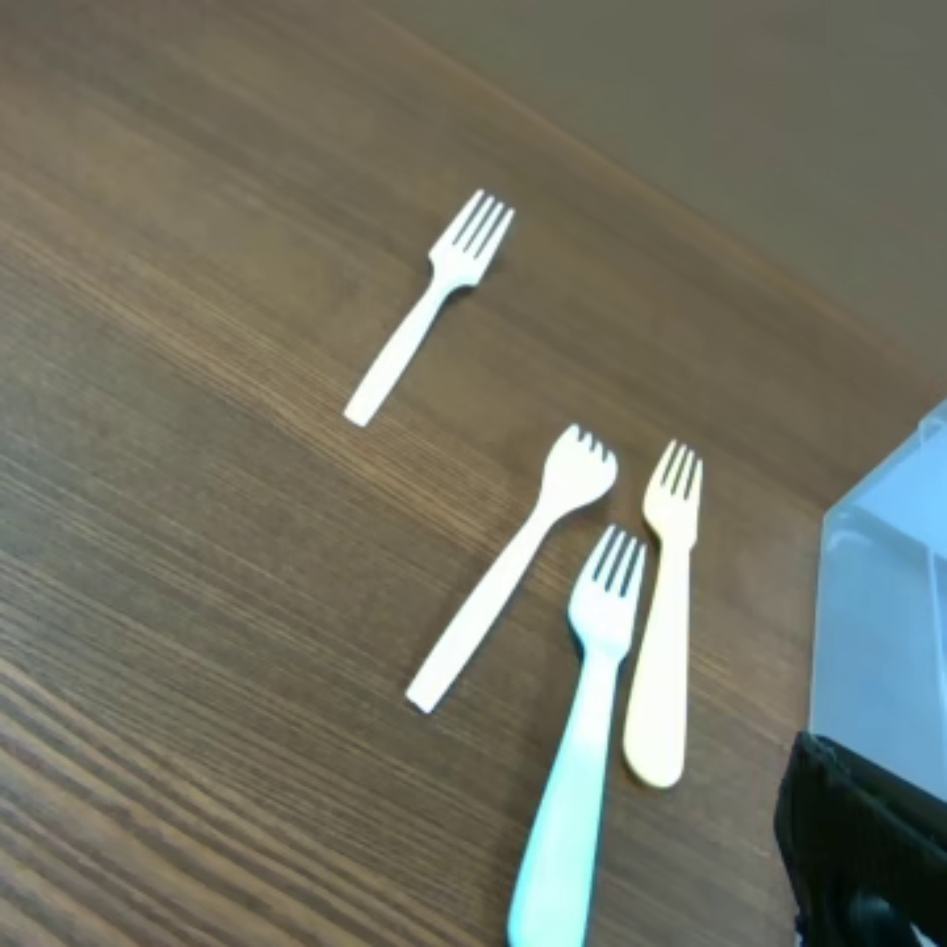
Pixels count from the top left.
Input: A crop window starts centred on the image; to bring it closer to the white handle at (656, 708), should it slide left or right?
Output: Right
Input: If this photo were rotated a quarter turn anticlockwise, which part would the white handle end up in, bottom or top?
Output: Top
